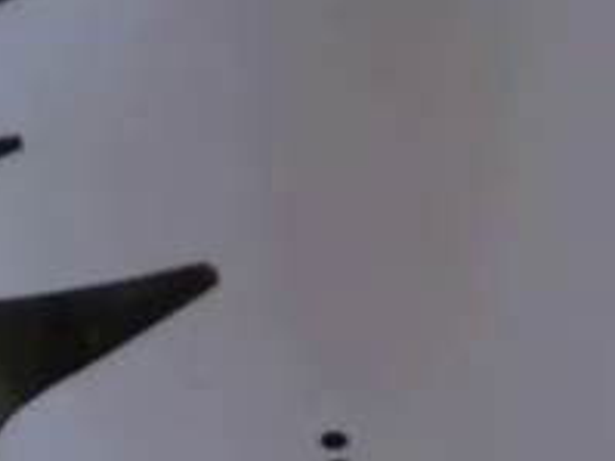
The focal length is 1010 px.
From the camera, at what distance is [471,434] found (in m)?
0.064

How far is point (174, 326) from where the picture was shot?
0.199ft

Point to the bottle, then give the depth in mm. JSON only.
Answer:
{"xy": [316, 258], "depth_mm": 58}

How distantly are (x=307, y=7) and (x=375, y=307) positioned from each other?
0.017 meters

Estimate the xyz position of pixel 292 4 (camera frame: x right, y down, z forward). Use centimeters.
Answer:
(-0.1, -1.1, 5.3)

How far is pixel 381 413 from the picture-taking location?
2.45 inches

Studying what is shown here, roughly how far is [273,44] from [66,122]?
0.041 feet

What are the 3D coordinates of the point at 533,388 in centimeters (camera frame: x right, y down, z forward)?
(1.4, 1.0, 6.4)

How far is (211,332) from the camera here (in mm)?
60

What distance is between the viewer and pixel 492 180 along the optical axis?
0.058 meters

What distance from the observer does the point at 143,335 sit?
0.201 feet

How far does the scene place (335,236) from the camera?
58 millimetres

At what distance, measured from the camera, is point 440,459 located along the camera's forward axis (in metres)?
0.064

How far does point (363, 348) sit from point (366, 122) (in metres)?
0.013
